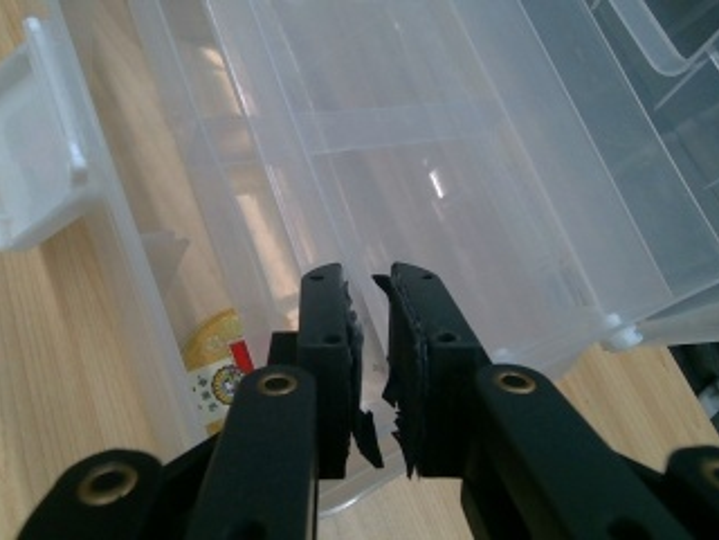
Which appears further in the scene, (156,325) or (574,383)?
(574,383)

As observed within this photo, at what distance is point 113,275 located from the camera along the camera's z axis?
0.236 m

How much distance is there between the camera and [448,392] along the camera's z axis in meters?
0.080

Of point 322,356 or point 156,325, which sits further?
point 156,325

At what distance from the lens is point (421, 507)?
27.3 cm

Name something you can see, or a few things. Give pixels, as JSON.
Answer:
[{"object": "clear divided tray", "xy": [479, 169]}]

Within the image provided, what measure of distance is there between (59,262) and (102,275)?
20mm

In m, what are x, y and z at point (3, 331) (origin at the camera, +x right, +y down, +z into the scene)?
(-0.158, 0.027, 0.204)

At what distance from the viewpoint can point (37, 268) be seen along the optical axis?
220mm

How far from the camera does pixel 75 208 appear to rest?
16.3cm

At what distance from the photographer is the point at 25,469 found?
190 mm

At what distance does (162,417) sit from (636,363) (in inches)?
14.81

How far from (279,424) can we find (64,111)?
14.5cm

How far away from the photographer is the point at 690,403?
1.421 feet

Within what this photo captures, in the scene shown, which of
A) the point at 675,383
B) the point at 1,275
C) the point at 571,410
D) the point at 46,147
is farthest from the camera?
the point at 675,383

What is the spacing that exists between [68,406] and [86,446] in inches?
0.77

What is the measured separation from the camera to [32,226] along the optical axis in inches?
6.44

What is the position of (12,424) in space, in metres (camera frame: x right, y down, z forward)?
(-0.146, 0.065, 0.193)
